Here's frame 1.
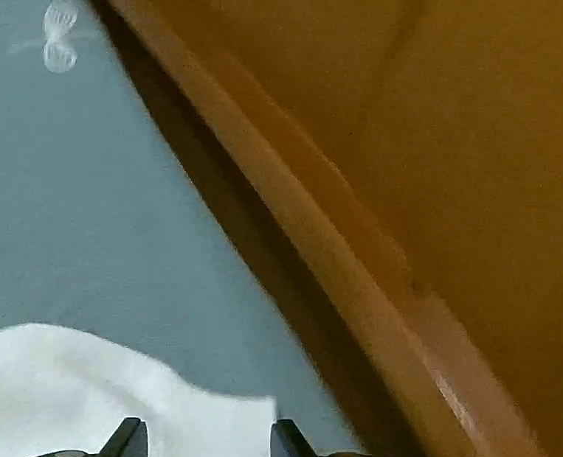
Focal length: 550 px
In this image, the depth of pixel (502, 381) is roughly 0.165 m.
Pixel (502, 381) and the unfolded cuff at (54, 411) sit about 0.156 m from each other.
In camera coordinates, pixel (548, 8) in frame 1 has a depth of 0.148 m.
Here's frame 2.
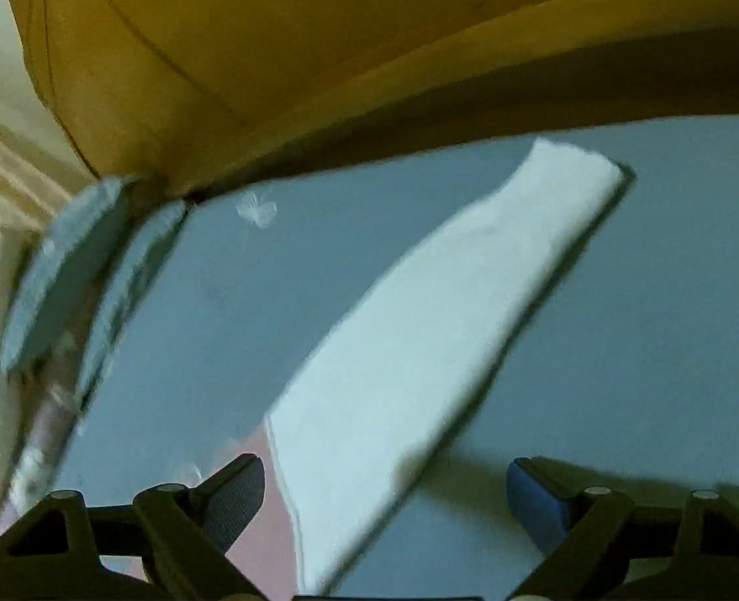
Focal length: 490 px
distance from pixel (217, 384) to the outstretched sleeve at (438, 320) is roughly 0.218 m
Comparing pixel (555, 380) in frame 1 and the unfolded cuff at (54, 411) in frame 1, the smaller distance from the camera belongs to pixel (555, 380) in frame 1.
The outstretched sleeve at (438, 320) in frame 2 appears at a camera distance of 0.190 m.
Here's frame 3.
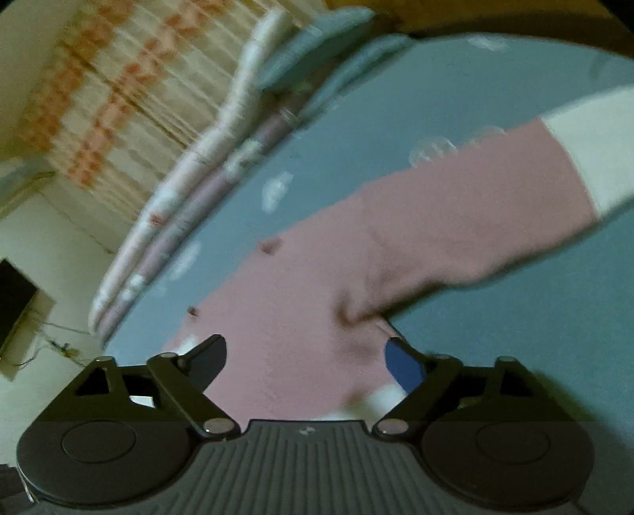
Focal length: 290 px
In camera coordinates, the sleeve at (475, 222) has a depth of 0.163 m.
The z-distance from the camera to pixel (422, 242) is 0.183 m.
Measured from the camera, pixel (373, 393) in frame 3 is 0.150 m away.
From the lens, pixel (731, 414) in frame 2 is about 0.098 m away.
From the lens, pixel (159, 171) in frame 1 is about 0.305 m away.
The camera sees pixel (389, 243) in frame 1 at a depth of 0.202 m.
